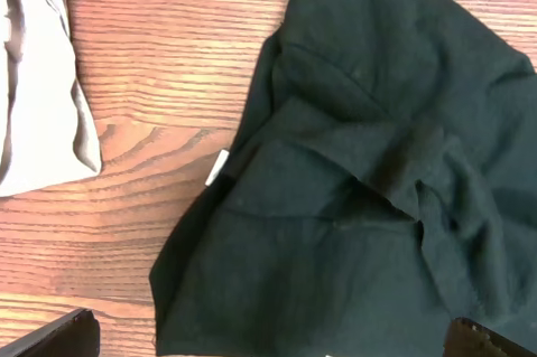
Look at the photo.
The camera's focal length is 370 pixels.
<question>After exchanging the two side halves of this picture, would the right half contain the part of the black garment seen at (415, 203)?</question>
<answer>no</answer>
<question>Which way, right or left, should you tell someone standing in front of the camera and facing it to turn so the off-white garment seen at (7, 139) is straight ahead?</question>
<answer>right</answer>
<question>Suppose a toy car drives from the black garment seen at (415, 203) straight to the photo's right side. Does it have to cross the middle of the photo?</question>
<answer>no</answer>
